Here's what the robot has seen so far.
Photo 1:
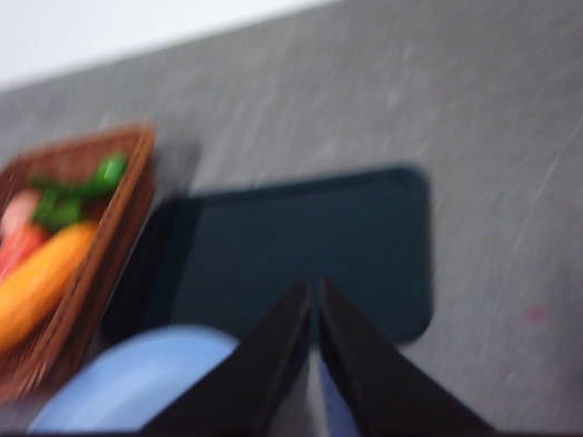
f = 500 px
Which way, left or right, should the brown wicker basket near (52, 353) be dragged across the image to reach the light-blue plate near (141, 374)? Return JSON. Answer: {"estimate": "right"}
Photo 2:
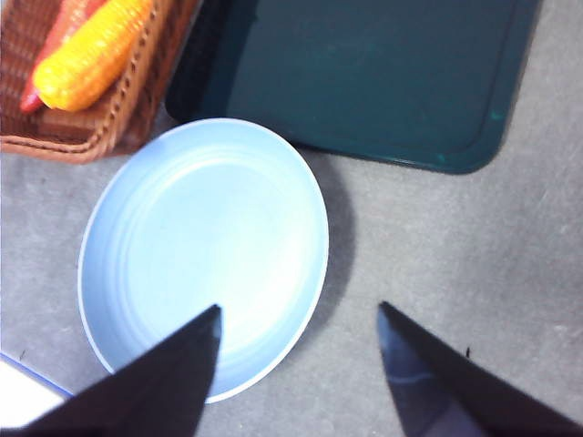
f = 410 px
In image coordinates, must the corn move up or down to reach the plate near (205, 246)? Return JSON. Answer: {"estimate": "down"}
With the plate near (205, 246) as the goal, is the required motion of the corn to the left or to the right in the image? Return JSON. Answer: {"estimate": "right"}
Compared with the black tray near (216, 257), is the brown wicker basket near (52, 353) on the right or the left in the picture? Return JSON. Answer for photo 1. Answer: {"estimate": "left"}
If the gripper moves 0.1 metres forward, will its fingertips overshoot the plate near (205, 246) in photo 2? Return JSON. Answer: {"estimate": false}
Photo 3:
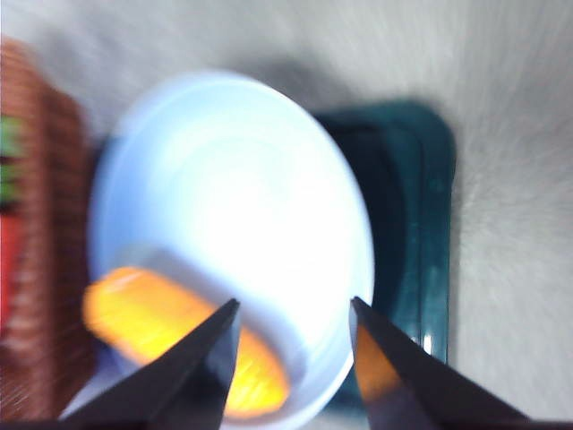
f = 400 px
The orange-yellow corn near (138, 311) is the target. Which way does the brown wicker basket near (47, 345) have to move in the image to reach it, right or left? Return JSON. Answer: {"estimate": "right"}
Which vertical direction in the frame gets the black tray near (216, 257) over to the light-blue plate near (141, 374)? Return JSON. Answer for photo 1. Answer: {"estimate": "down"}
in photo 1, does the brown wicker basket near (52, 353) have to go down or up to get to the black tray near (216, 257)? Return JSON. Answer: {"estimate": "up"}
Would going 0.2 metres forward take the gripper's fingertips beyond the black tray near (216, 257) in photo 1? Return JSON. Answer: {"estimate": false}
